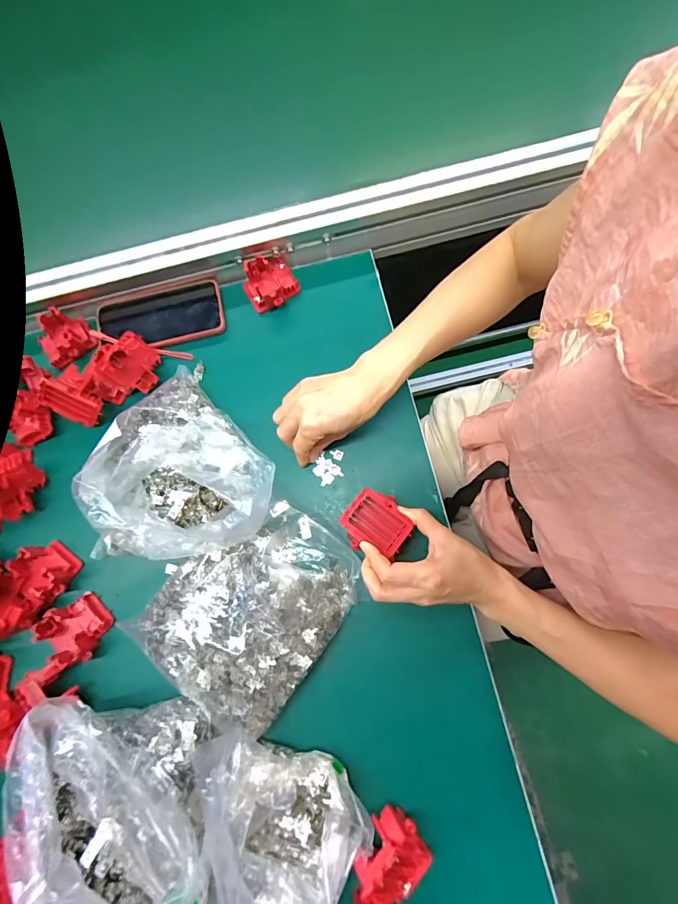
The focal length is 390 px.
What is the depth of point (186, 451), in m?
0.38
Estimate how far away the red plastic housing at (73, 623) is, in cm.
41.9
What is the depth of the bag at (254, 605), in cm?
40.3
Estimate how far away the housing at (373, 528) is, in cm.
40.1
